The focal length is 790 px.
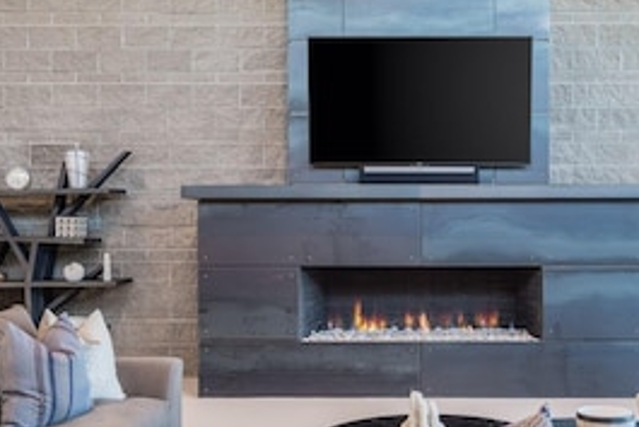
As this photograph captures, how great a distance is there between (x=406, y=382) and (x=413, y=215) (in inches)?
41.6

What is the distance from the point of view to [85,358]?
11.1 ft

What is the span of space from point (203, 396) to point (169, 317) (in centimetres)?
79

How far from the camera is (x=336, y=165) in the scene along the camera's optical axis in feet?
17.1

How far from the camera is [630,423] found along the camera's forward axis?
276 cm

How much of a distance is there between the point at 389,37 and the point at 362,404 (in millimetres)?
2342

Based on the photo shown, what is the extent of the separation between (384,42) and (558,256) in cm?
178

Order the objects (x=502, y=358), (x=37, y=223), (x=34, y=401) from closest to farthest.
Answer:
(x=34, y=401), (x=502, y=358), (x=37, y=223)

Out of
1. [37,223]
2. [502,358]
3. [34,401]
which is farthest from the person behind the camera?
[37,223]

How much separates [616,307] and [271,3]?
308cm

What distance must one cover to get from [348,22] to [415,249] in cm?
157

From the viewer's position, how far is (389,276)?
535 cm

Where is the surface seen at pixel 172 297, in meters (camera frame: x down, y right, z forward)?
(0.59, -1.00, 5.65)

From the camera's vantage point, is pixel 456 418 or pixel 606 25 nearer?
pixel 456 418

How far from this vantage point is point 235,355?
507 cm

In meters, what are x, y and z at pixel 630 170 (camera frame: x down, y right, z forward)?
(-0.30, 2.17, 5.28)

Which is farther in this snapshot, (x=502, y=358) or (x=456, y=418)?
(x=502, y=358)

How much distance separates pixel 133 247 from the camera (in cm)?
568

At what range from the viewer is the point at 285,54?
5509 mm

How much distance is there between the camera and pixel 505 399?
4833mm

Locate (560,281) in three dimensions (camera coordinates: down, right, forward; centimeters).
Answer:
(42, 152, 480)

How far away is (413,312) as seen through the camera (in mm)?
5349

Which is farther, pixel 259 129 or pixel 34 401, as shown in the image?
pixel 259 129
